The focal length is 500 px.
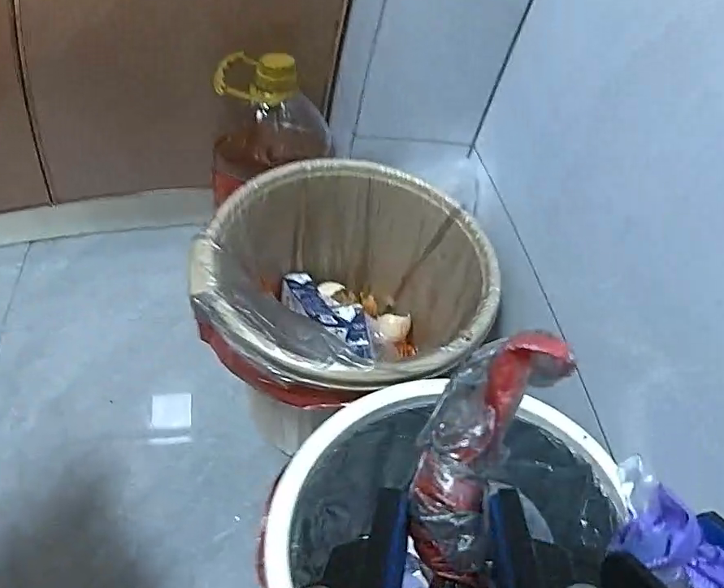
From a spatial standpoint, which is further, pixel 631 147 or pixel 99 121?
pixel 99 121

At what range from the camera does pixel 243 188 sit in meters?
0.483

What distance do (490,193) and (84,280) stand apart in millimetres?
632

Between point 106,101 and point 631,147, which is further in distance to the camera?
point 106,101

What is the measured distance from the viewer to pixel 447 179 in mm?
554

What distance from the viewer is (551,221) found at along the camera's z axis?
410mm

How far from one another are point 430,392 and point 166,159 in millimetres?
572

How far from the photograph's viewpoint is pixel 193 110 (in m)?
0.647

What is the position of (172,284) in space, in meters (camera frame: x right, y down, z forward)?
(-0.298, -0.022, 0.744)

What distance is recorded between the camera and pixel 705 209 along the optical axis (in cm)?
24.0

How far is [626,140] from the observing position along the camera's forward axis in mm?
308

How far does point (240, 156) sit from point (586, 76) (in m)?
0.399

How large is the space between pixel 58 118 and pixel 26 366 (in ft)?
1.169

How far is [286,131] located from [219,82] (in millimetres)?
106

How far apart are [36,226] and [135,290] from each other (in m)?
0.249

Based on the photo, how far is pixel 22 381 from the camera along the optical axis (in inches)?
23.79

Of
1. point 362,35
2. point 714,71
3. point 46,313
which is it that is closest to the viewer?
point 714,71

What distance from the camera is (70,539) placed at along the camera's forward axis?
1.584 ft

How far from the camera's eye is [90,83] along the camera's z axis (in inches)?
22.51

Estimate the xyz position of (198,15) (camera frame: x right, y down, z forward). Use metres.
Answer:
(-0.219, -0.356, 0.540)

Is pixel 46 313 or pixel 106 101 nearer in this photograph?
pixel 106 101

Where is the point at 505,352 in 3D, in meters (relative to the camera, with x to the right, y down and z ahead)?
(0.035, 0.014, 0.118)

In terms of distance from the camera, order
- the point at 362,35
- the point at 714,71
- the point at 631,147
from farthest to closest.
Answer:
the point at 362,35 > the point at 631,147 > the point at 714,71
